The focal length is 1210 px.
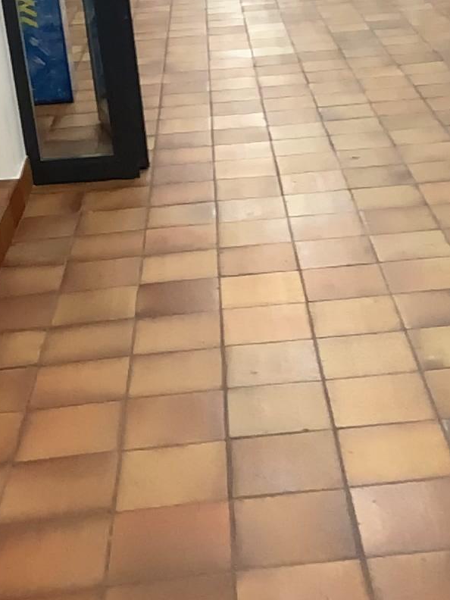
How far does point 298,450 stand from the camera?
2700 mm

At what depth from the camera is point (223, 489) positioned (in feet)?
8.46

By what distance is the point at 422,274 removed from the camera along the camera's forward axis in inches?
140

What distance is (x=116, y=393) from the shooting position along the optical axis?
303 cm

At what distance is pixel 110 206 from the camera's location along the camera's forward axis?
436cm

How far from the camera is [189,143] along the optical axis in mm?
4964

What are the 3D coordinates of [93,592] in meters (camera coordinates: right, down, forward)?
(-0.25, 0.55, 2.30)

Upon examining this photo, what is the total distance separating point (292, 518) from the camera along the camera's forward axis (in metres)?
2.45

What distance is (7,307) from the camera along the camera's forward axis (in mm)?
3593

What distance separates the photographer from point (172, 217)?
4.20 metres
